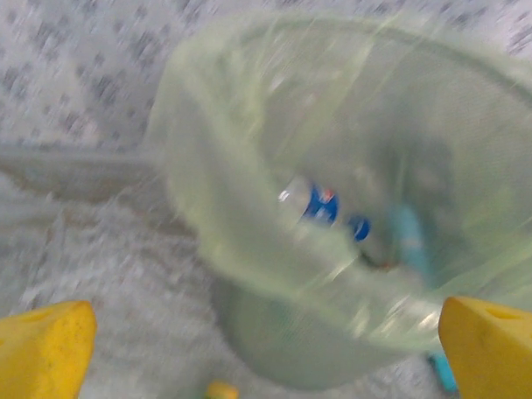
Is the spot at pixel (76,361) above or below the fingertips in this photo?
below
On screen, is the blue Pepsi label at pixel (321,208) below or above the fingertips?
above
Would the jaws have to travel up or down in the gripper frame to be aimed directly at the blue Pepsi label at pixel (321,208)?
down
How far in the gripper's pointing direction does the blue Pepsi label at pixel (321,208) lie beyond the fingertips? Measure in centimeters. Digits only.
26.0
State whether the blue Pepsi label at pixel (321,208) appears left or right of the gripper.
right
